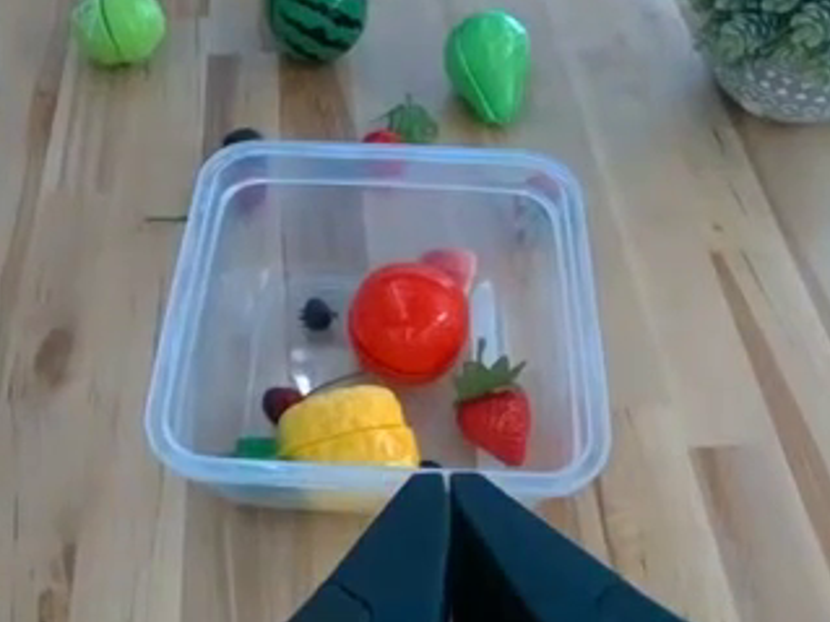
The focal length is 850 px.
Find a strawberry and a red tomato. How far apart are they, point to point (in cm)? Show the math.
Strawberry: pixel (495, 412), depth ≈ 36.1 cm
Red tomato: pixel (407, 311), depth ≈ 36.7 cm
Gap in the image plane ≈ 5.7 cm
Depth gap = 36.7 − 36.1 = 0.6 cm
Total distance = √(gap in the image plane² + depth gap²) = √(5.7² + 0.6²) = 5.7 cm
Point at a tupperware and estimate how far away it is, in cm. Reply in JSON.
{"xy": [310, 214], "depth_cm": 41.2}
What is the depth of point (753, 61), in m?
0.449
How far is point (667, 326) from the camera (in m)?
0.413
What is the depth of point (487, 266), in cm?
43.2
